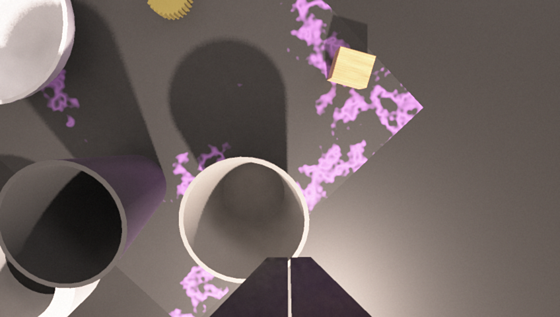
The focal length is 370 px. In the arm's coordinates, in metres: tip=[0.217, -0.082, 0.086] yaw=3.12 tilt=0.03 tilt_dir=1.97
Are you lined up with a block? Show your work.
Block: at (351, 68)
Where the gripper would land: (285, 181)
Offset right in the picture ≈ 0.052 m
Offset up in the picture ≈ 0.086 m
Picture right, in the arm's axes = (cos(yaw), sin(yaw)) = (cos(3.12), sin(3.12)) = (-1.000, 0.022)
Picture up, in the arm's axes = (-sin(yaw), cos(yaw)) = (-0.022, -1.000)
Move = offset right · picture right + offset up · picture up = 0.052 · (-1.000, 0.022) + 0.086 · (-0.022, -1.000) = (-0.054, -0.085) m
New position = tip + move = (0.217, -0.082) + (-0.054, -0.085) = (0.163, -0.167) m
Length of the move = √((-0.054)² + (-0.085)²) = 0.101 m
Lined up (within 0.02 m)? 0.101 ≥ 0.02, so no
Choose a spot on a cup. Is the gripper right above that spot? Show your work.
Cup: at (242, 217)
Where the gripper would land: (285, 181)
Offset right in the picture ≈ -0.039 m
Offset up in the picture ≈ -0.040 m
Picture right, in the arm's axes = (cos(yaw), sin(yaw)) = (cos(3.12), sin(3.12)) = (-1.000, 0.022)
Picture up, in the arm's axes = (-sin(yaw), cos(yaw)) = (-0.022, -1.000)
Move = offset right · picture right + offset up · picture up = -0.039 · (-1.000, 0.022) + (-0.040) · (-0.022, -1.000) = (0.040, 0.039) m
New position = tip + move = (0.217, -0.082) + (0.040, 0.039) = (0.257, -0.043) m
Length of the move = √(0.040² + 0.039²) = 0.056 m
Lined up (within 0.02 m)? 0.056 ≥ 0.02, so no
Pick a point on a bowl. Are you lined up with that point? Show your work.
Bowl: at (33, 45)
Where the gripper would land: (285, 181)
Offset right in the picture ≈ -0.209 m
Offset up in the picture ≈ 0.112 m
Picture right, in the arm's axes = (cos(yaw), sin(yaw)) = (cos(3.12), sin(3.12)) = (-1.000, 0.022)
Picture up, in the arm's axes = (-sin(yaw), cos(yaw)) = (-0.022, -1.000)
Move = offset right · picture right + offset up · picture up = -0.209 · (-1.000, 0.022) + 0.112 · (-0.022, -1.000) = (0.207, -0.117) m
New position = tip + move = (0.217, -0.082) + (0.207, -0.117) = (0.424, -0.199) m
Length of the move = √(0.207² + (-0.117)²) = 0.238 m
Lined up (within 0.02 m)? 0.238 ≥ 0.02, so no
